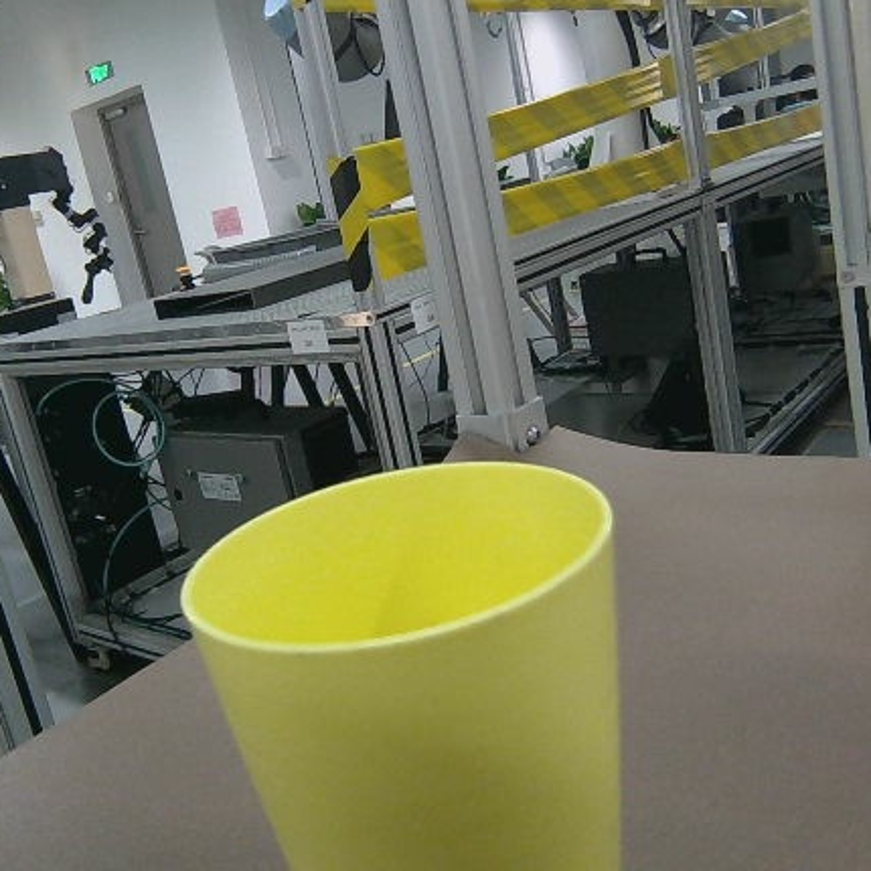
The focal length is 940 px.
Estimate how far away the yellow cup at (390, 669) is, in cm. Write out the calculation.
True size: about 6.5 cm
Endpoints: (211, 674), (614, 665)
Size in the image = sqrt((614 - 211)^2 + (674 - 665)^2) = 403 px
Depth = focal length * true size / size in the image = 940 * 6.5 / 403 = 15.2 cm
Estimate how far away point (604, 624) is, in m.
0.154
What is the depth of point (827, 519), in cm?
33.8
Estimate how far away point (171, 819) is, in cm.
25.0
